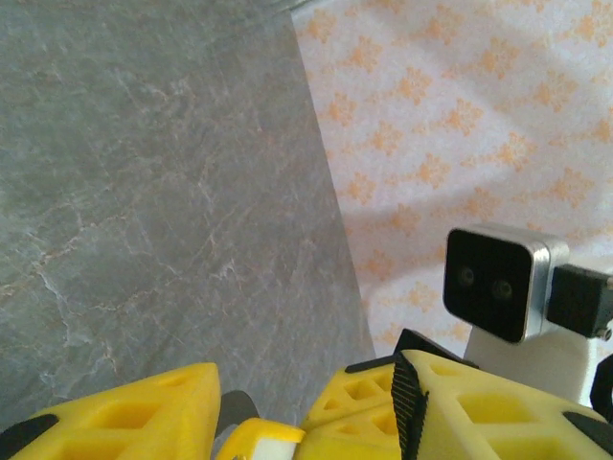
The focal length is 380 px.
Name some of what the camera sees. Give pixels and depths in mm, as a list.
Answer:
- orange-patterned wall (460,106): 587 mm

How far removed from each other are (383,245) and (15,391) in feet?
1.912

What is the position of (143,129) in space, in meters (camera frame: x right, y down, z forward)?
(-0.111, -0.071, 0.263)

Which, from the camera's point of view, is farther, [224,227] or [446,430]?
[224,227]

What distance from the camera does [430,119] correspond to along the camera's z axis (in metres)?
0.606

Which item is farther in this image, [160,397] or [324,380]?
[324,380]

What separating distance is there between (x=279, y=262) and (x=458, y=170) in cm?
36.5

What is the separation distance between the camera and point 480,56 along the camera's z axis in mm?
563

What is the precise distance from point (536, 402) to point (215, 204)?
0.289 metres

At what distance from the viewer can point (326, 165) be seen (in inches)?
24.47

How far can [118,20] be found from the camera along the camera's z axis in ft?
0.853

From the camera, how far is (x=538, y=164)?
565 millimetres

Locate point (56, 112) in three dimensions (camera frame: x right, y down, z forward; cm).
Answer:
(-13.6, -6.5, 20.6)

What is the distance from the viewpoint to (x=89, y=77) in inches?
9.04

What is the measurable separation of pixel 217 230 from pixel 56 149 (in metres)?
0.141

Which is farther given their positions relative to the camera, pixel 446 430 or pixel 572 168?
pixel 572 168

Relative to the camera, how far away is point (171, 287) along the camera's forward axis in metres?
0.260

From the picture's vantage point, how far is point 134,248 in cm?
23.8
